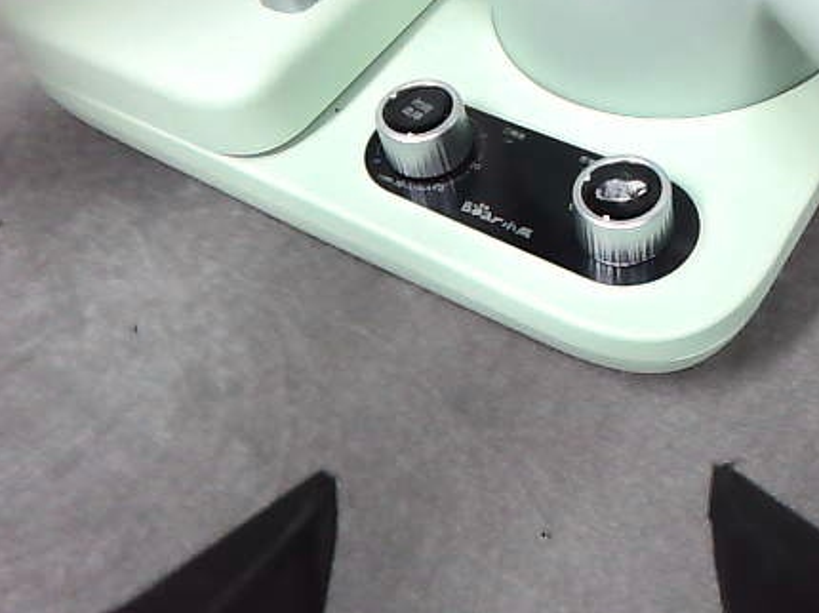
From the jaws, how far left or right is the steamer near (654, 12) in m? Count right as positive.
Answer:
0.044
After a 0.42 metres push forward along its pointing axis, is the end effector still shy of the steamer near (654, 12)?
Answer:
No.
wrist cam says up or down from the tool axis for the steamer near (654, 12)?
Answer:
up
